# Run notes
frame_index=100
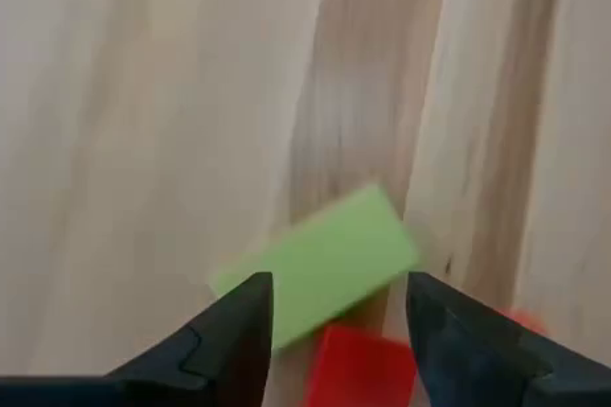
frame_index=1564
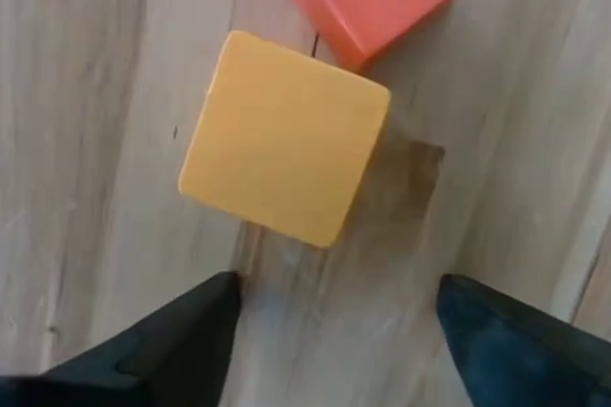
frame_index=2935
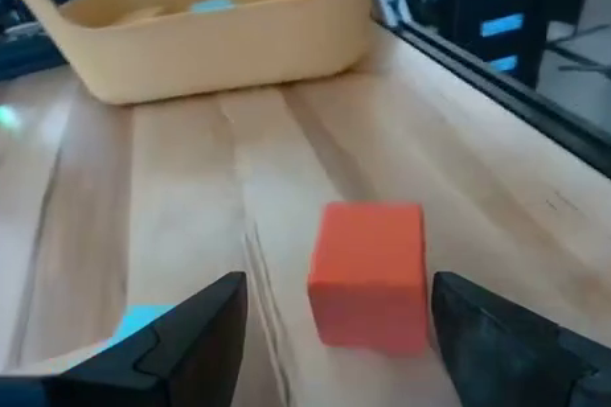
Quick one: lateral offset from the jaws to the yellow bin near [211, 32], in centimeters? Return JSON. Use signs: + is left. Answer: {"left_cm": 6.2}
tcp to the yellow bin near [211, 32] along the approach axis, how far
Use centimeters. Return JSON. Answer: {"answer_cm": 15.8}
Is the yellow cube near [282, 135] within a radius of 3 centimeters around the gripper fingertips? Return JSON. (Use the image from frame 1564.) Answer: {"answer": false}
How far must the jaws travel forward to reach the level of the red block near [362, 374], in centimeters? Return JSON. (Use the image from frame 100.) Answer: {"answer_cm": 0.6}
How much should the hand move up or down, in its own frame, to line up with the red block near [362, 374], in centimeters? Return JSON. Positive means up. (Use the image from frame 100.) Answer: {"up_cm": -3.0}
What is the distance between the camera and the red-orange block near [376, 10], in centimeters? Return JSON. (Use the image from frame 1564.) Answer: {"answer_cm": 7.5}
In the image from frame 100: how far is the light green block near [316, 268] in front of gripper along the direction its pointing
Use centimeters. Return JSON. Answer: {"answer_cm": 1.8}
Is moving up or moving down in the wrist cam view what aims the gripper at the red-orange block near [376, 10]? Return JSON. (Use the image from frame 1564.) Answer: {"answer": "up"}
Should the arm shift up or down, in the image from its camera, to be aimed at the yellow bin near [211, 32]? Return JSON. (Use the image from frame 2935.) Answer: {"answer": "up"}
